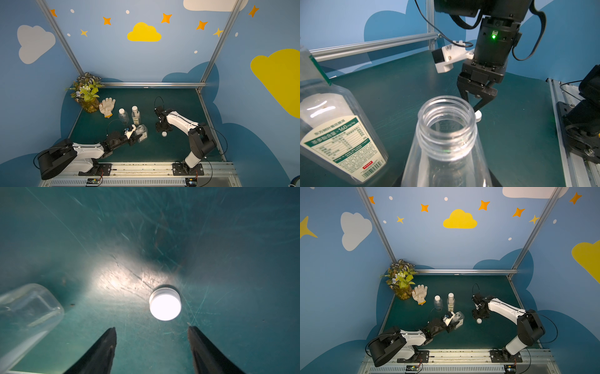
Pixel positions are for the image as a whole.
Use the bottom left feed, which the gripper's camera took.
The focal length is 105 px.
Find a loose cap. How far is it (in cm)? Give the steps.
Pixel: (165, 306)
Edges: (163, 287), (167, 320)
Apparent size = √((167 − 163)² + (320 − 287)²) = 33 px
True size ≈ 4.1 cm
Distance from the camera = focal length × true size / apparent size = 105 × 4.1 / 33 = 13.0 cm
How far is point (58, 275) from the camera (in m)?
0.128
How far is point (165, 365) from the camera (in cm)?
19.0
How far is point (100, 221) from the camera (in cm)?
10.6
